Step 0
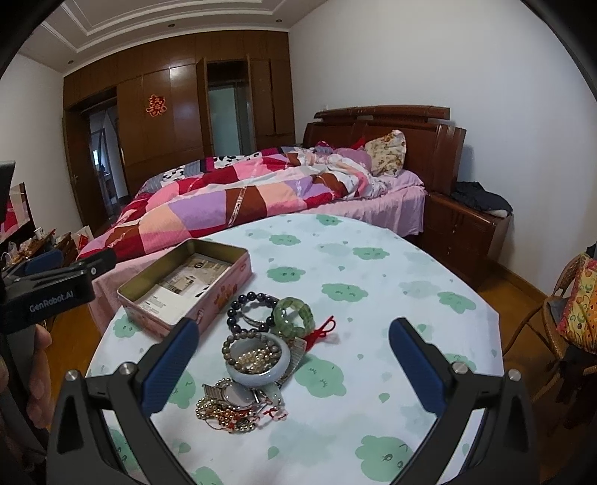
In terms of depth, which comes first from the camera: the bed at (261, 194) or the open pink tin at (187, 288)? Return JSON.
{"result": "open pink tin"}
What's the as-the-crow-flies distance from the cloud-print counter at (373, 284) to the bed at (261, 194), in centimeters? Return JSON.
{"result_cm": 80.0}
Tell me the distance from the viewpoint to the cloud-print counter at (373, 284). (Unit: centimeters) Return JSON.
{"result_cm": 34.7}
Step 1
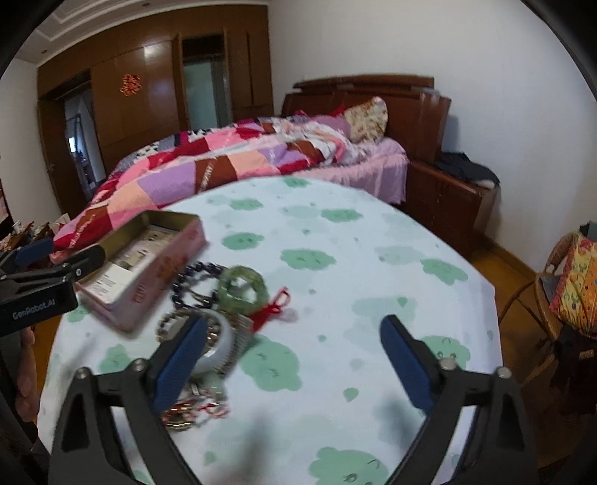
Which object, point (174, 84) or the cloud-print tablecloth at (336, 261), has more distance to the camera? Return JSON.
{"result": "point (174, 84)"}
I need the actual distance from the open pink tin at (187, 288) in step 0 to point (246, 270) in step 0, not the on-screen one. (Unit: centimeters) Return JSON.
{"result_cm": 11.1}
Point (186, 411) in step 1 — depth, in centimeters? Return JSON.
{"result_cm": 13.9}
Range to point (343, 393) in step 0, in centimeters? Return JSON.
{"result_cm": 19.7}
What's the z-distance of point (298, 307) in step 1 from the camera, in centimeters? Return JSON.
{"result_cm": 23.3}
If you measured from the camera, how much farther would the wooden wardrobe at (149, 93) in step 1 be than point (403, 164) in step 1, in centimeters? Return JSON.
{"result_cm": 82.0}
